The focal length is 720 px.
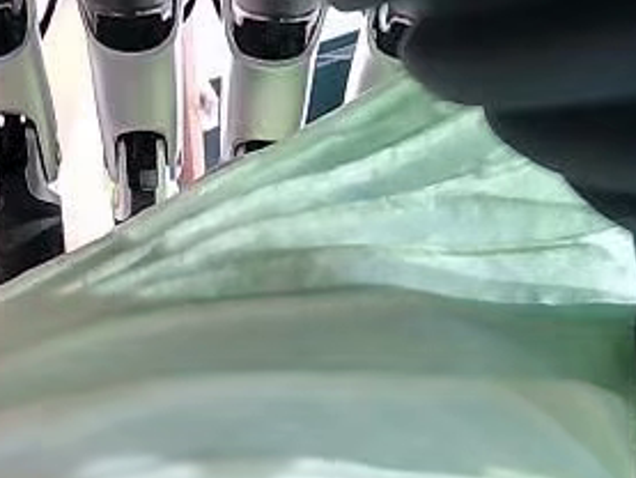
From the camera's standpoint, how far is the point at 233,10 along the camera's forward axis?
0.421 ft

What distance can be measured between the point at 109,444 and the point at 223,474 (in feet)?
0.053

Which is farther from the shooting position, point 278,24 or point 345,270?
point 278,24

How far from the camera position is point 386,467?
0.095 metres

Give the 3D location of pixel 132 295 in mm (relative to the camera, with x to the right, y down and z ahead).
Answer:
(-25, 8, 97)

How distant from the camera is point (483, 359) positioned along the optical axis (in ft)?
0.327

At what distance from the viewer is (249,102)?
0.149m

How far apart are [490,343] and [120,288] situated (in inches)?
2.00

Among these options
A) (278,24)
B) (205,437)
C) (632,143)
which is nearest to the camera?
(632,143)

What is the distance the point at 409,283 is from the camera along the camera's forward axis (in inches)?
4.01

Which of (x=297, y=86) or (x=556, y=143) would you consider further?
(x=297, y=86)

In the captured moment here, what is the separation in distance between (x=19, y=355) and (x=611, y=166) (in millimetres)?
75

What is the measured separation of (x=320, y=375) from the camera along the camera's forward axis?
0.318 feet

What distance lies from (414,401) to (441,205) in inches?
1.06

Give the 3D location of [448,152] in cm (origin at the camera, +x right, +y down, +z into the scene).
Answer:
(1.7, -1.1, 10.5)

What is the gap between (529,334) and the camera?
0.334 ft

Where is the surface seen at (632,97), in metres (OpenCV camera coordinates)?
(0.024, -0.010, 0.062)

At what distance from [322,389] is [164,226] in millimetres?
31

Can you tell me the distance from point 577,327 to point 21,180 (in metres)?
0.100

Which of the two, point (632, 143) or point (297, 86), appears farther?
point (297, 86)

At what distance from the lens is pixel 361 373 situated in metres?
0.098

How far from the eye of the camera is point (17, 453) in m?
0.090

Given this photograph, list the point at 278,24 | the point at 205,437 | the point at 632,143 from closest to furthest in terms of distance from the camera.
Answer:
1. the point at 632,143
2. the point at 205,437
3. the point at 278,24
